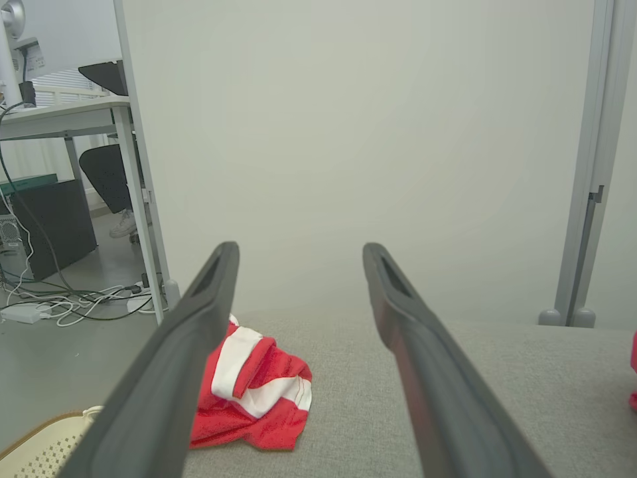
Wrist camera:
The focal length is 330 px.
Operator: Work out whether the cream perforated basket near (39,454) or the point at (80,323) is the more distant one. Answer in a sentence.
Robot: Between the cream perforated basket near (39,454) and the point at (80,323), the object deeper in the scene is the point at (80,323).
Operator: Depth to the point at (596,423), please. Answer in a sentence.
Robot: From where the picture was taken, the point at (596,423) is about 11 in away.
Operator: So how far away from us is the point at (294,129) in this picture? Answer in a sentence.
Robot: The camera is separated from the point at (294,129) by 28 in.
Operator: Measure the straight-line distance from the point at (80,323) to the cream perforated basket near (39,454). Reply in plain English.
Robot: Straight-line distance, the point at (80,323) to the cream perforated basket near (39,454): 30 in.
